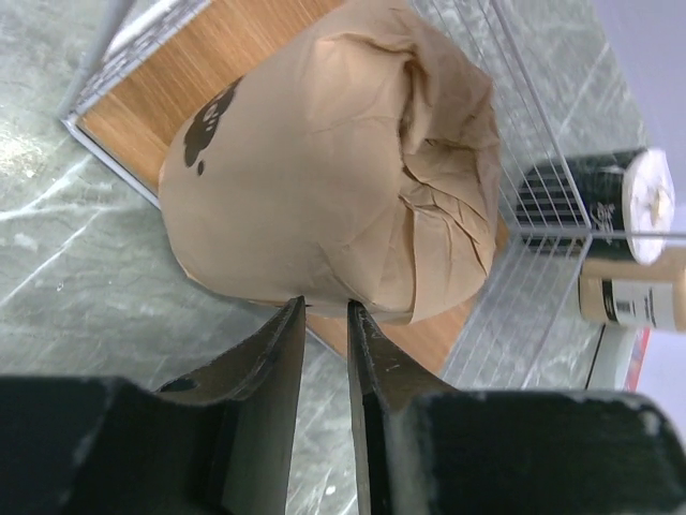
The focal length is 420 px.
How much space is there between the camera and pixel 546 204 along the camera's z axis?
15.61 inches

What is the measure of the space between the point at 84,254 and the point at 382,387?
0.175 metres

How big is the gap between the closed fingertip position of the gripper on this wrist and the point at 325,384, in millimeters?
152

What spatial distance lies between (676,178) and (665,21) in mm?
308

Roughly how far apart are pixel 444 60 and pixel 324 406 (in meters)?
0.231

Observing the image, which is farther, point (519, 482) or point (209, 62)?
point (209, 62)

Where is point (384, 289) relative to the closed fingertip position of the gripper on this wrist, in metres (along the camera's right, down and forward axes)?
(0.019, -0.009, -0.021)

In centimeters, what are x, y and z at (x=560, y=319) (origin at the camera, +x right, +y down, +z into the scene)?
(26.0, 7.0, 49.6)

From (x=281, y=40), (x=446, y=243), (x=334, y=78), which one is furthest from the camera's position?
(x=281, y=40)

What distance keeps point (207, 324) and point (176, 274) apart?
0.033 meters

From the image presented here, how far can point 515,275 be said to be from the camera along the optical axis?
1.396ft

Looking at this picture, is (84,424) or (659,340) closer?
(84,424)

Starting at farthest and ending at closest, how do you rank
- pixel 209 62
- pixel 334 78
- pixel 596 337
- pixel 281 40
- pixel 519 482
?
1. pixel 596 337
2. pixel 281 40
3. pixel 209 62
4. pixel 334 78
5. pixel 519 482

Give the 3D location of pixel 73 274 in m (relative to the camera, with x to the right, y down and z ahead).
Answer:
(-0.123, 0.007, 0.191)

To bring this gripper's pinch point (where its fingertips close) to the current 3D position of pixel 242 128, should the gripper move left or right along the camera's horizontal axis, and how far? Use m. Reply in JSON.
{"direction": "left", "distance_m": 0.028}

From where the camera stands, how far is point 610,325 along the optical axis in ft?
1.890

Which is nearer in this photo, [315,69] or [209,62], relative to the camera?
[315,69]

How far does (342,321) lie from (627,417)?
0.244m

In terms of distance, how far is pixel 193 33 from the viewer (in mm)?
202

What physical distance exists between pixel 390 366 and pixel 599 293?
0.509 m

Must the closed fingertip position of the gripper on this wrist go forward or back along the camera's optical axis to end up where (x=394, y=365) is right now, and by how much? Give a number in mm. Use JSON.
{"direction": "back", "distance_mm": 60}

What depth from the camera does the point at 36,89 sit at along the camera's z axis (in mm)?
178

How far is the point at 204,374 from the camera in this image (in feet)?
0.274

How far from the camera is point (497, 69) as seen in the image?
38.2cm

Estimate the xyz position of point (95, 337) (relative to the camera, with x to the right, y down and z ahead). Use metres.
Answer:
(-0.117, 0.037, 0.199)

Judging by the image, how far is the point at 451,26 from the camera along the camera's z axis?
1.112ft

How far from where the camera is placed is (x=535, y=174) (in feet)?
1.361
